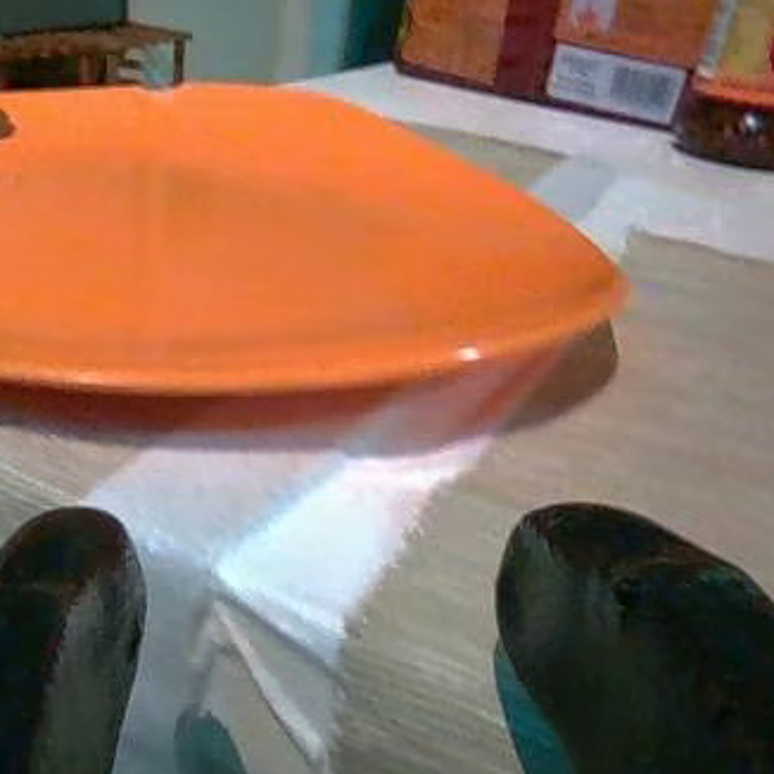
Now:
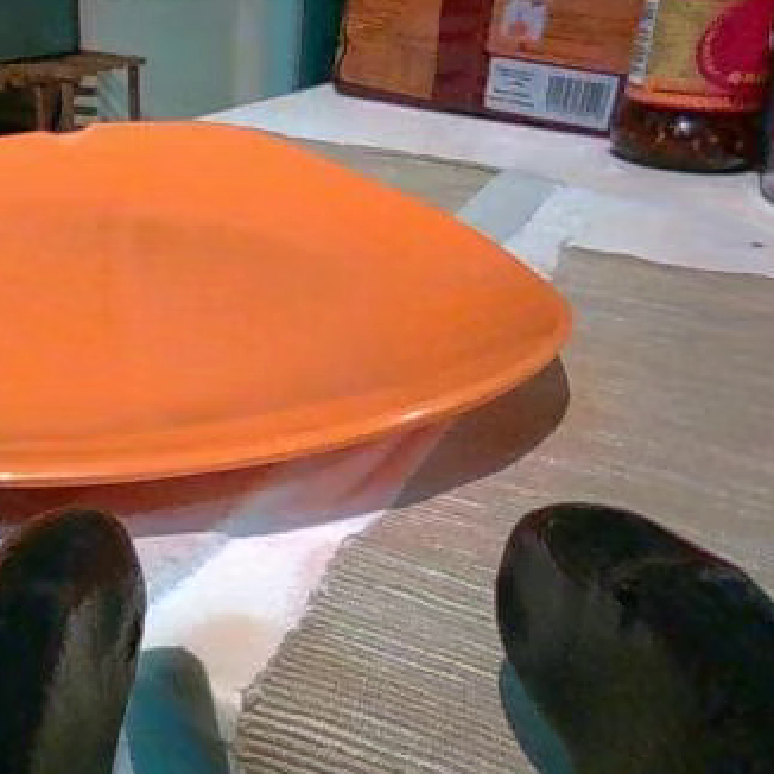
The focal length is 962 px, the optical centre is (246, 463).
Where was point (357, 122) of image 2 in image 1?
[416, 102]
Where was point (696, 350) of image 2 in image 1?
[767, 336]
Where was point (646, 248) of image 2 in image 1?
[712, 238]
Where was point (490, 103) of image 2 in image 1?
[552, 90]
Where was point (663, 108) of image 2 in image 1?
[731, 103]
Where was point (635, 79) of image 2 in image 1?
[704, 73]
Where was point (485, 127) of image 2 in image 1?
[546, 114]
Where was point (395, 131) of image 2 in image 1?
[456, 113]
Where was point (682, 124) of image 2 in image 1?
[749, 121]
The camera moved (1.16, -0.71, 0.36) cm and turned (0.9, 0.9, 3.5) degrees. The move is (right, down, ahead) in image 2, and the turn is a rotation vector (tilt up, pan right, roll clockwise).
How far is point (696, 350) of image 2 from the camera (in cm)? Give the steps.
Match in image 1: (767, 336)
Lens distortion: small
Corrected for the turn = (767, 336) rotated by (-0.9, -0.9, -3.5) degrees = (738, 322)
Shift in x = 738 − 696 = 42 px
Pixels from centre = 738 − 246 = 492 px
Depth = (focal length × move right − pixels from centre × move ahead) / shift = (962 × 1.16 − 492 × 0.36) / 42 = (1115.92 − 177.12) / 42 = 938.8 / 42 = 22.4 cm
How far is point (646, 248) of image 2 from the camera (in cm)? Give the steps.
Match in image 1: (712, 238)
Lens distortion: small
Corrected for the turn = (712, 238) rotated by (-0.9, -0.9, -3.5) degrees = (678, 228)
Shift in x = 678 − 646 = 32 px
Pixels from centre = 678 − 246 = 432 px
Depth = (focal length × move right − pixels from centre × move ahead) / shift = (962 × 1.16 − 432 × 0.36) / 32 = (1115.92 − 155.52) / 32 = 960.4 / 32 = 30.0 cm
